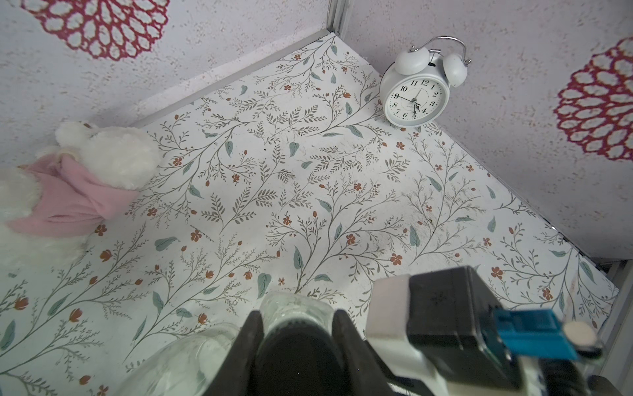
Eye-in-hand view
distance from camera to the surface at x=470, y=143	47.1 cm
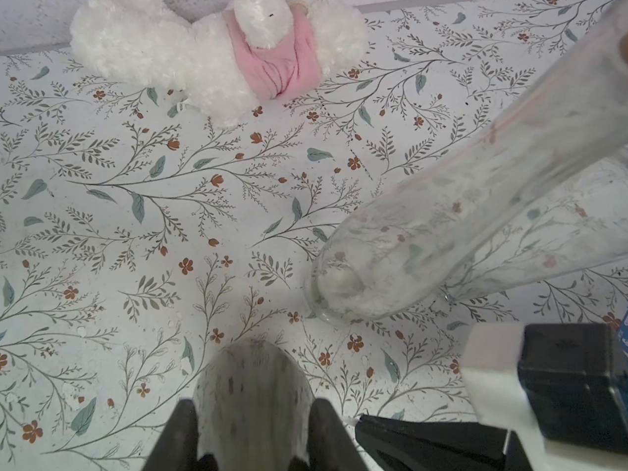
distance from camera to the surface at x=237, y=77	33.6 cm
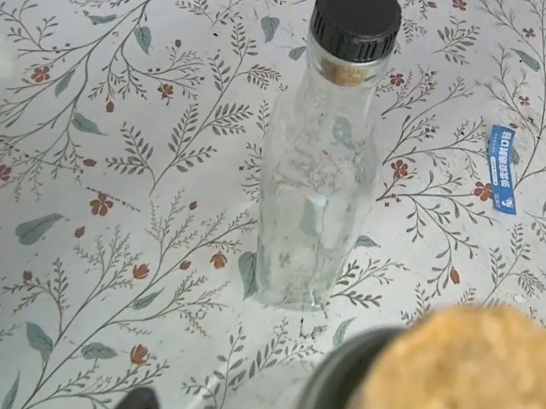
distance from camera to the surface at x=31, y=218	40.8 cm
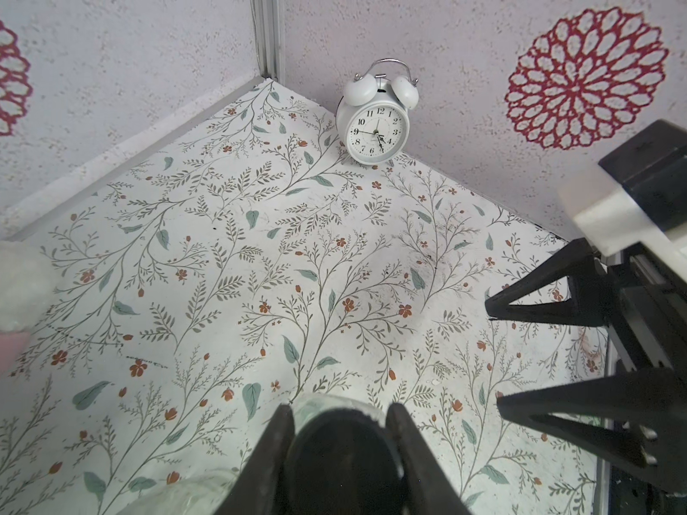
distance from camera to the surface at x=352, y=179	46.9 cm
